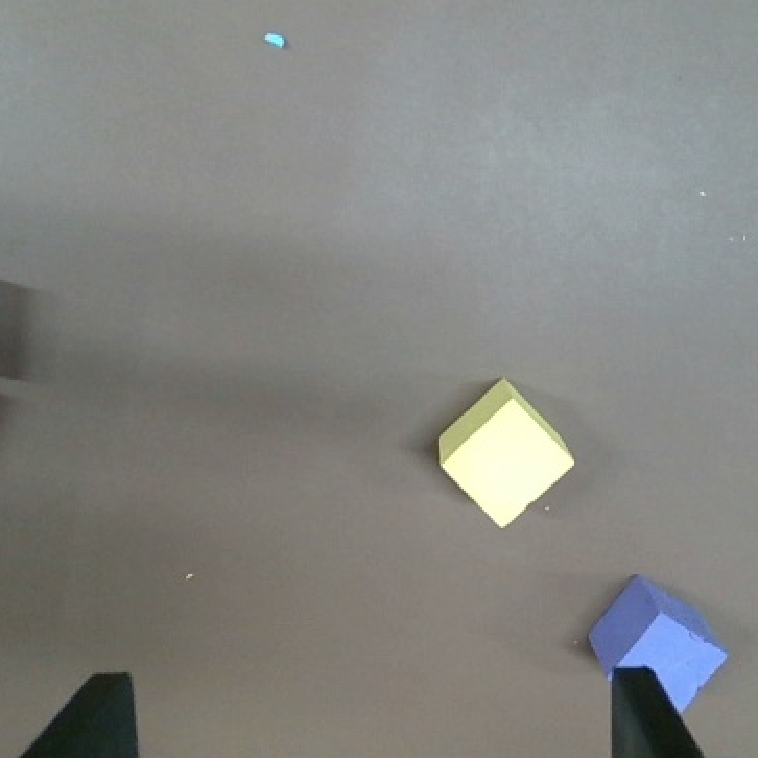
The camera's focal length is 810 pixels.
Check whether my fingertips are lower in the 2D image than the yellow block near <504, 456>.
yes
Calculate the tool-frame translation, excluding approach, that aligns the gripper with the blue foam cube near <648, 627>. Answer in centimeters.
15.9cm right; 14.1cm down
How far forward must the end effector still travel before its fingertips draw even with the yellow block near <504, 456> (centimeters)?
approximately 33.6cm
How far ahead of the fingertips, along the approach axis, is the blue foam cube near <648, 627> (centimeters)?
approximately 35.0cm
